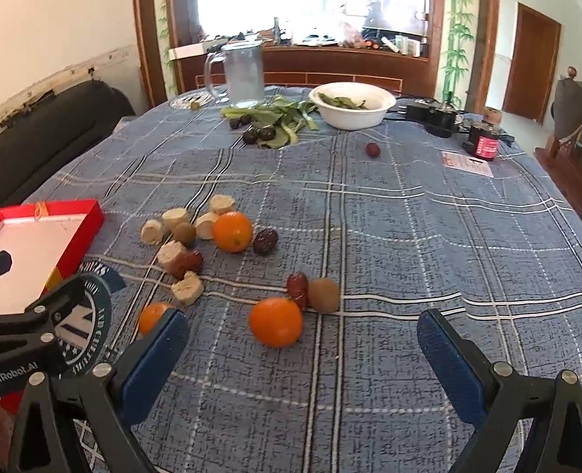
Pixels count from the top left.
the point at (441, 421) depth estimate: 0.123 meters
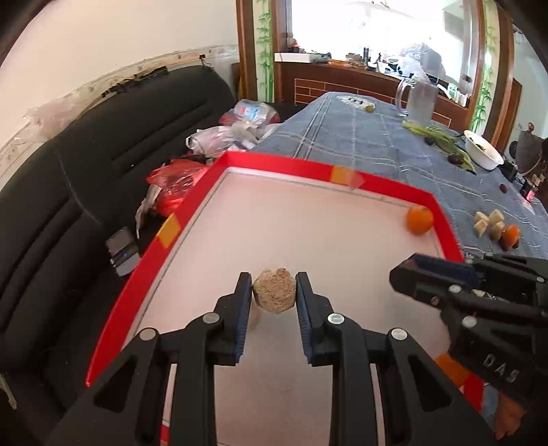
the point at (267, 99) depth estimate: 1.340 meters
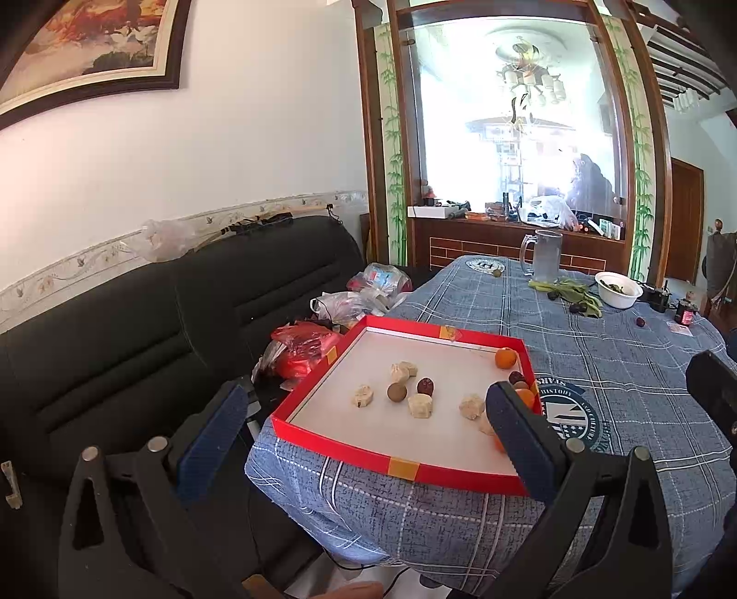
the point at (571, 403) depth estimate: 0.275 meters
